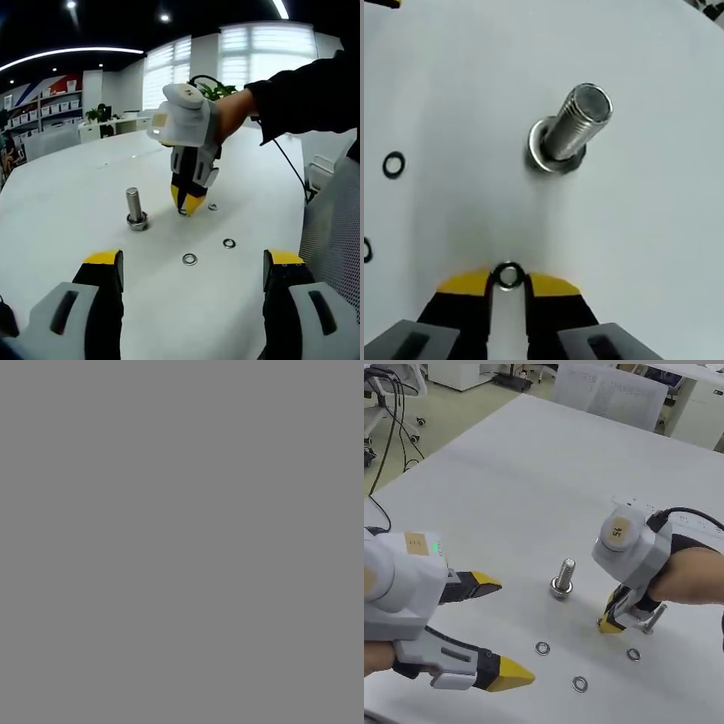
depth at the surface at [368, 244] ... 10.4 cm
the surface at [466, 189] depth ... 12.5 cm
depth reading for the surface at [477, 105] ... 13.6 cm
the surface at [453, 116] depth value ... 13.2 cm
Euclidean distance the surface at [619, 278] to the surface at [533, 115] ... 12.9 cm
